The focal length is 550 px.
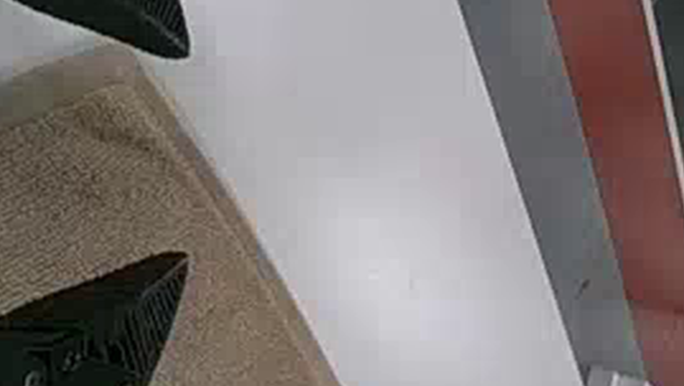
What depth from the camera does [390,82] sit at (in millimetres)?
316

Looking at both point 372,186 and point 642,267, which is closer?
point 372,186

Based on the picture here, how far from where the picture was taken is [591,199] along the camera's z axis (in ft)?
7.012

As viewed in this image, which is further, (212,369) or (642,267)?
(642,267)

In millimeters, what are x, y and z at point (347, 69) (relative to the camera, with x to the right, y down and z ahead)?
(3, -67, 298)

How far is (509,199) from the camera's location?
389 mm

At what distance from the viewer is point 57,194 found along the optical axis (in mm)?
216

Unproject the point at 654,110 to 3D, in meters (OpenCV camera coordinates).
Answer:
(1.533, -0.402, 2.549)

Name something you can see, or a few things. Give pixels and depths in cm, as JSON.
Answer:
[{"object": "towel", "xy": [219, 321], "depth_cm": 25.9}]

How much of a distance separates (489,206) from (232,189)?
7.42 inches

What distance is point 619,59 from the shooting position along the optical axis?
7.475 ft

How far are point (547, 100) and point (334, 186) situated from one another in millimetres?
1800

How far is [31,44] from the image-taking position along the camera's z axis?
0.214 m

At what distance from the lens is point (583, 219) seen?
2.099 meters

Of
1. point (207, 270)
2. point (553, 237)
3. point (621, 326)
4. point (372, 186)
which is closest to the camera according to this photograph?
point (207, 270)

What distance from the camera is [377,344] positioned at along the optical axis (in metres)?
0.323

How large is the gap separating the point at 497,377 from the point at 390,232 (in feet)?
0.494

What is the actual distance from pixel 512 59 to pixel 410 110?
5.166 feet
